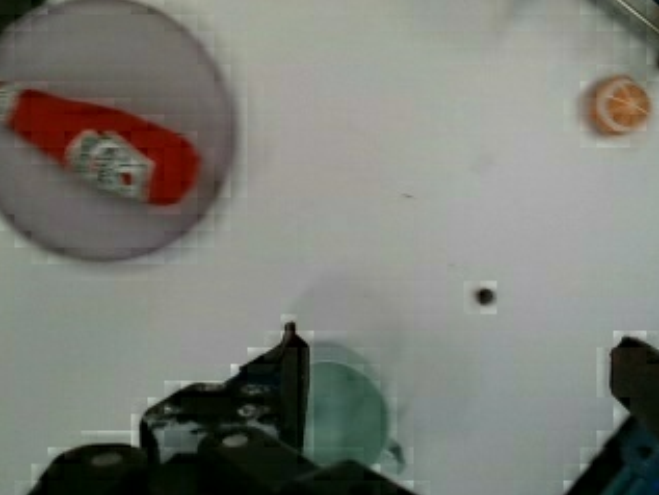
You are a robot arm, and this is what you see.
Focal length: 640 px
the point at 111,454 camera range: 9.5 cm
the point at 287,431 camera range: 11.3 cm
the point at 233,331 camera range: 45.2 cm
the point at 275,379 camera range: 12.9 cm
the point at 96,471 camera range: 9.2 cm
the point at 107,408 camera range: 45.4 cm
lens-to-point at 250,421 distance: 11.0 cm
